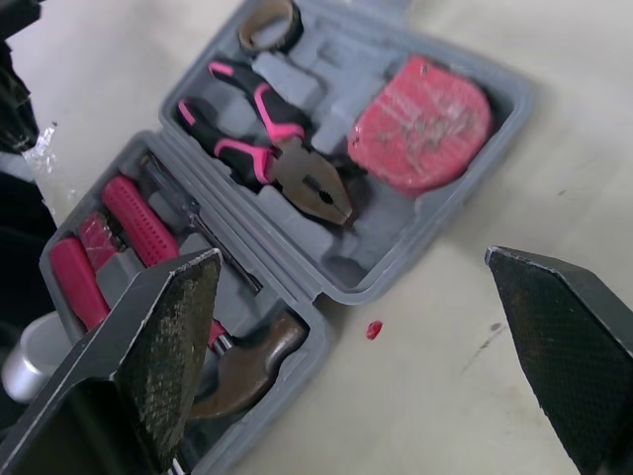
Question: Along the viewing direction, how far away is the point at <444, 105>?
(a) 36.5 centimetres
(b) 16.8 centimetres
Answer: b

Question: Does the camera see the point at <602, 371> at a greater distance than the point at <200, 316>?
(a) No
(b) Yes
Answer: a

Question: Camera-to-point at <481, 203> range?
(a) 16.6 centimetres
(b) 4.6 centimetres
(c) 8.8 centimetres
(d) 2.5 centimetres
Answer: a

